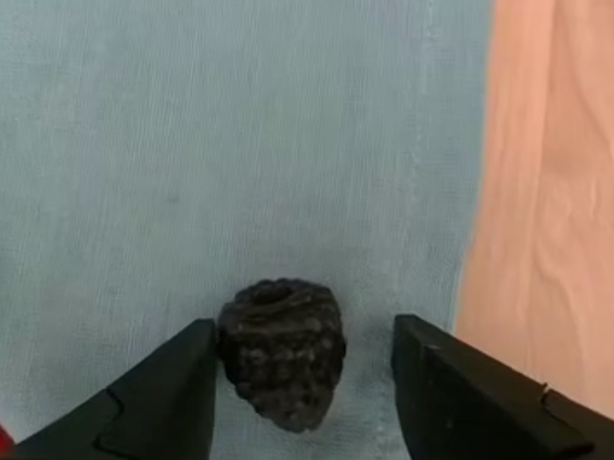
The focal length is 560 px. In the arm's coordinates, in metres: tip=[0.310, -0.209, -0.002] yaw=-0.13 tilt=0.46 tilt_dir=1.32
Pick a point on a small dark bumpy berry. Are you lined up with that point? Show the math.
Small dark bumpy berry: pixel (282, 345)
Where the gripper would land: (292, 344)
Error right in the picture ≈ -0.004 m
Error up in the picture ≈ 0.001 m
Picture right, in the arm's axes = (cos(yaw), sin(yaw)) = (cos(-0.13), sin(-0.13)) = (0.992, -0.130)
Picture up, in the arm's axes = (-sin(yaw), cos(yaw)) = (0.130, 0.992)
Move = error right * picture right + error up * picture up = -0.004 * (0.992, -0.130) + 0.001 * (0.130, 0.992) = (-0.004, 0.002) m
Goal = tip + move = (0.310, -0.209) + (-0.004, 0.002) = (0.306, -0.207) m
Distance to move = sqrt((-0.004)^2 + 0.002^2) = 0.004 m
Lined up (within 0.02 m)? 0.004 < 0.02, so yes
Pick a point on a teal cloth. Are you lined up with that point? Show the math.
Teal cloth: pixel (102, 121)
Where the gripper would land: (292, 344)
Error right in the picture ≈ -0.037 m
Error up in the picture ≈ 0.043 m
Picture right, in the arm's axes = (cos(yaw), sin(yaw)) = (cos(-0.13), sin(-0.13)) = (0.992, -0.130)
Picture up, in the arm's axes = (-sin(yaw), cos(yaw)) = (0.130, 0.992)
Move = error right * picture right + error up * picture up = -0.037 * (0.992, -0.130) + 0.043 * (0.130, 0.992) = (-0.031, 0.047) m
Goal = tip + move = (0.310, -0.209) + (-0.031, 0.047) = (0.279, -0.162) m
Distance to move = sqrt((-0.031)^2 + 0.047^2) = 0.056 m
Lined up (within 0.02 m)? 0.056 >= 0.02, so no
